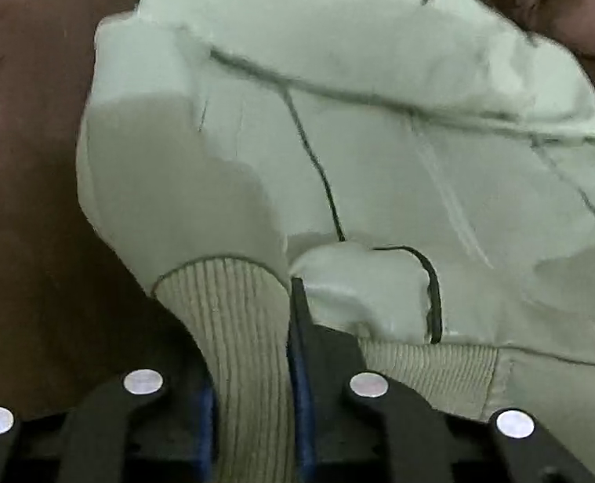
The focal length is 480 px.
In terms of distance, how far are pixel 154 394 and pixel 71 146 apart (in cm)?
27.4

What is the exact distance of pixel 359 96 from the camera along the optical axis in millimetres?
398

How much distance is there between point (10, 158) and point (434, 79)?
35.9 cm

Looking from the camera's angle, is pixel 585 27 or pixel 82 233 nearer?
pixel 82 233

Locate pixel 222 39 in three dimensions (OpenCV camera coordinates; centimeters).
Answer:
(-6.2, -16.8, 37.6)

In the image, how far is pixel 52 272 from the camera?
26.0cm

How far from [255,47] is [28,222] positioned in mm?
233

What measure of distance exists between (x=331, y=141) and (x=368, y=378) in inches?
11.72

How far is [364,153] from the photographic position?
36.9cm

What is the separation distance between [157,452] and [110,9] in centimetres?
41.6

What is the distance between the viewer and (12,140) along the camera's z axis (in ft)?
0.939

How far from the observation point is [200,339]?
92mm

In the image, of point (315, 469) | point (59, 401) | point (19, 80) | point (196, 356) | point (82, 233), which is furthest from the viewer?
point (19, 80)

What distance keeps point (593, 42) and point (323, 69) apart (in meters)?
0.477

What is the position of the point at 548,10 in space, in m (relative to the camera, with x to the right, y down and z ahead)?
(0.360, -0.303, 0.551)

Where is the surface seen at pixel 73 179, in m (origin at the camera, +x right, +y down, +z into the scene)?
(-0.147, -0.038, 0.292)

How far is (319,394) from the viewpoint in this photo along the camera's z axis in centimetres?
8.4

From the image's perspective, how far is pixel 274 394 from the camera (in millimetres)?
89

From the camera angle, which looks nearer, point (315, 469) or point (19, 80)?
point (315, 469)

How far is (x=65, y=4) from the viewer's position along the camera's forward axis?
1.183ft

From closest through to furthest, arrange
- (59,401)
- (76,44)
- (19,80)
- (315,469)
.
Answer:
(315,469), (59,401), (19,80), (76,44)

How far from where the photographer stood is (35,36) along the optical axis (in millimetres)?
333
